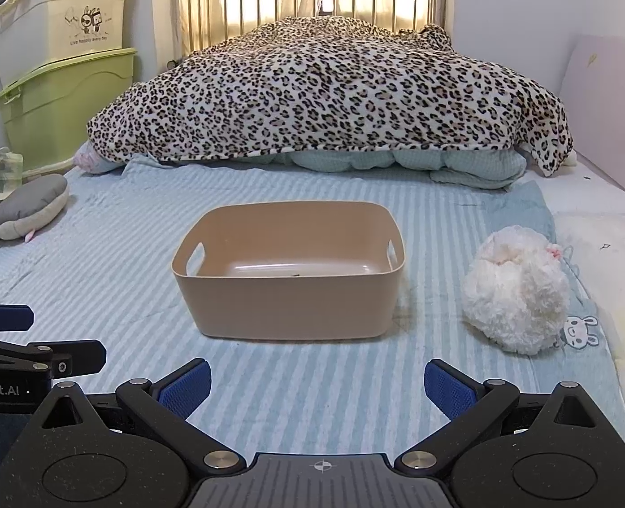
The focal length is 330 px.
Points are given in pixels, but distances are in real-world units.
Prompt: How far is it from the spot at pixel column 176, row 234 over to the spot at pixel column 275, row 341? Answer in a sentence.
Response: The distance from the spot at pixel column 176, row 234 to the spot at pixel column 275, row 341 is 36.6 cm.

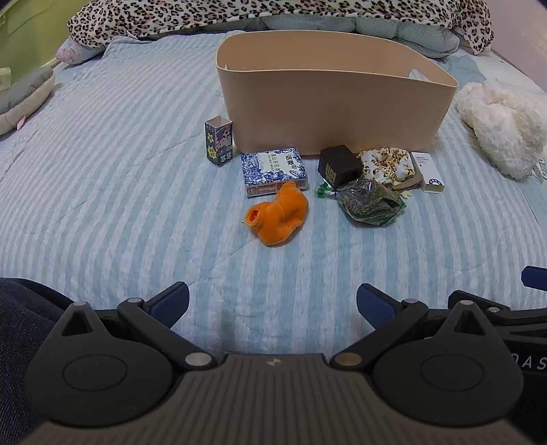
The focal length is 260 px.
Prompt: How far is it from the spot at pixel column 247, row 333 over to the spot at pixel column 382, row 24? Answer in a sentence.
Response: The distance from the spot at pixel column 247, row 333 to the spot at pixel column 382, row 24 is 88.7 cm.

